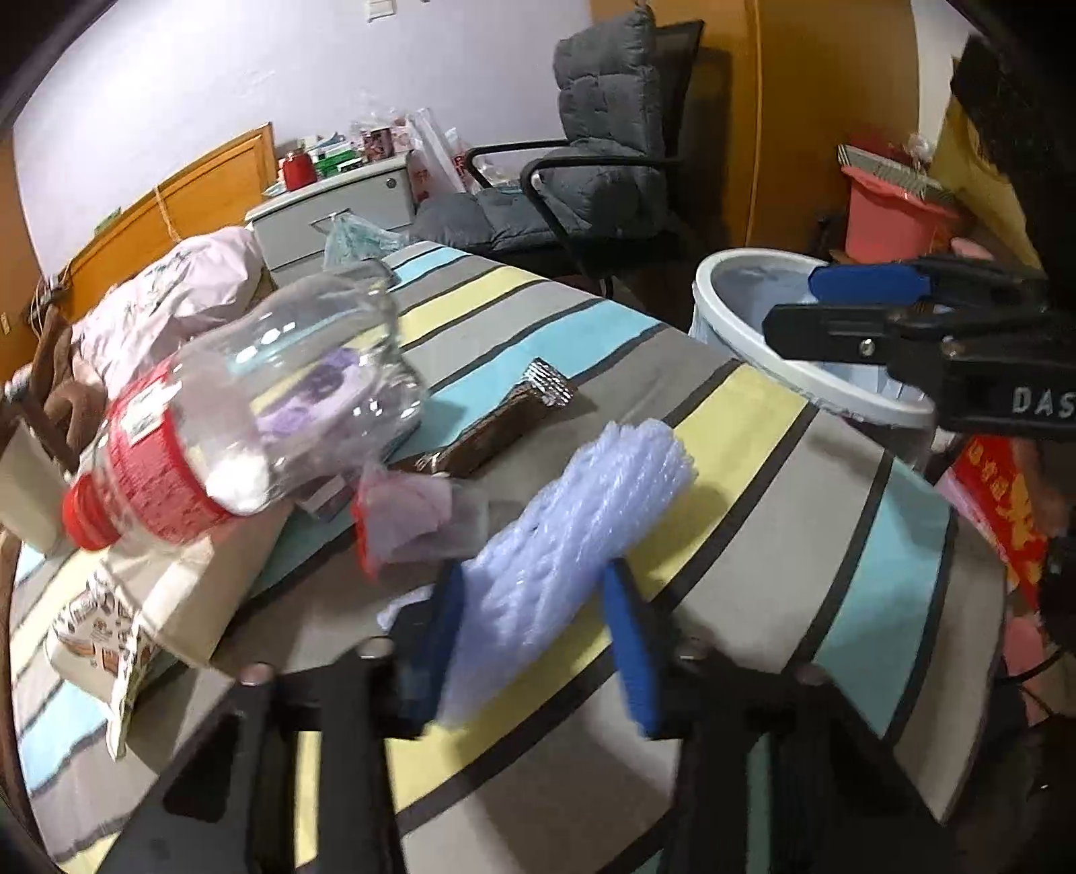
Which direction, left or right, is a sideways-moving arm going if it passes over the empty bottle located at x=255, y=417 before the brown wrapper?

Right.

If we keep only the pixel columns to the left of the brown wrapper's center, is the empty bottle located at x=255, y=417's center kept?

Yes.

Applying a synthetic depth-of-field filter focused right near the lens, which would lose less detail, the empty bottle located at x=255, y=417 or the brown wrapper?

The empty bottle.

